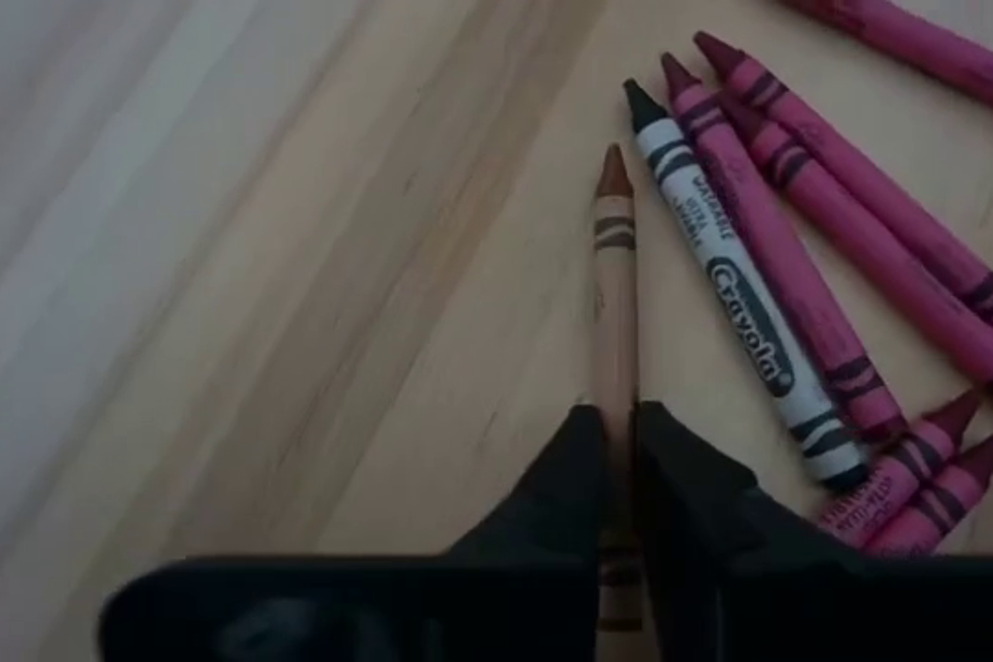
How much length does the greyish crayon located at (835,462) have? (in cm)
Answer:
About 8.9 centimetres
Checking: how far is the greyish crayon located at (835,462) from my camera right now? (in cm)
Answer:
About 10.4 centimetres
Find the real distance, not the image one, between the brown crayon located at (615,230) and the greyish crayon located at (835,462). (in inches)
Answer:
About 2.3 inches
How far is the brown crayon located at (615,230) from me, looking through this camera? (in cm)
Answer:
About 11.5 centimetres
